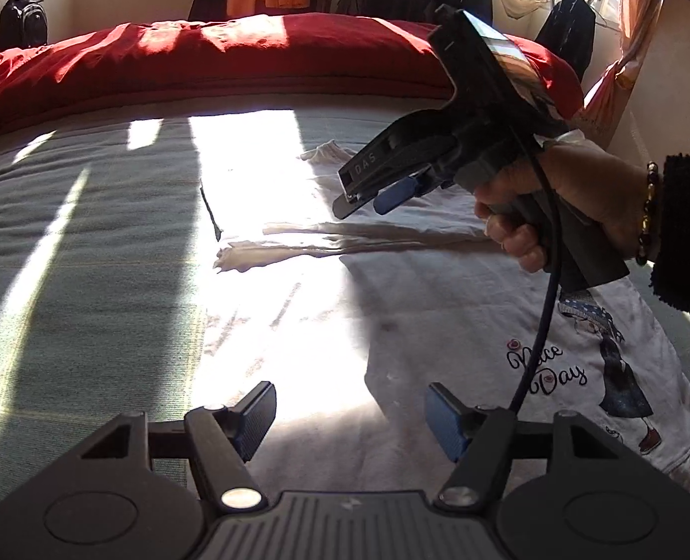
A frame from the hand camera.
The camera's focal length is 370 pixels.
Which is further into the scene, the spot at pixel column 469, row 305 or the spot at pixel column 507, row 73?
The spot at pixel column 469, row 305
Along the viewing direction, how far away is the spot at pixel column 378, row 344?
0.256 m
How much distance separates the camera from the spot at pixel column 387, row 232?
0.341 m
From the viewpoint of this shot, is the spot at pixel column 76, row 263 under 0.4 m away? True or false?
True
